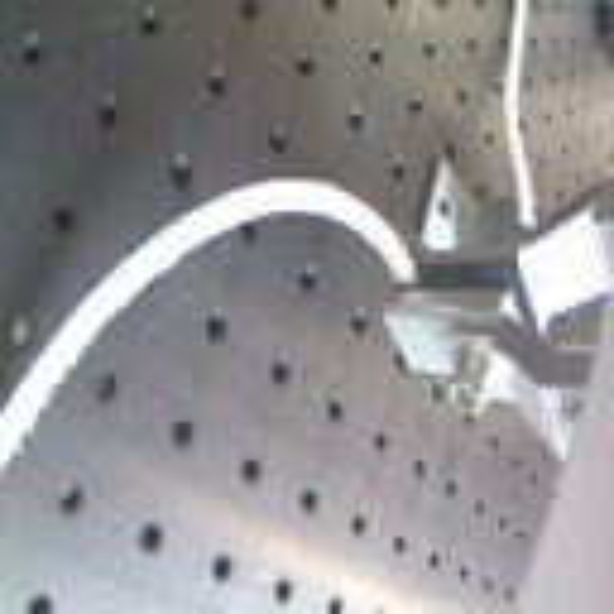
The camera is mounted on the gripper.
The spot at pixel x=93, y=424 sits 12.2 cm from the camera.
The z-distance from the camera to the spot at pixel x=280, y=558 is 15.5 cm.
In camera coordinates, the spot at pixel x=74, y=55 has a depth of 12.0 cm.
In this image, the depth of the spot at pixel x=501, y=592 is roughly 23.2 cm.
